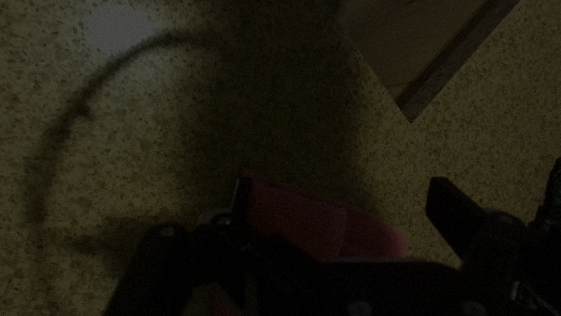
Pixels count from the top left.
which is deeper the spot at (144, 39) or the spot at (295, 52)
The spot at (295, 52)

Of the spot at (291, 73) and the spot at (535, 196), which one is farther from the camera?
The spot at (535, 196)

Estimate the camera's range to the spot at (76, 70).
221 mm

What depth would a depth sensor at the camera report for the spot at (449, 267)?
95 mm

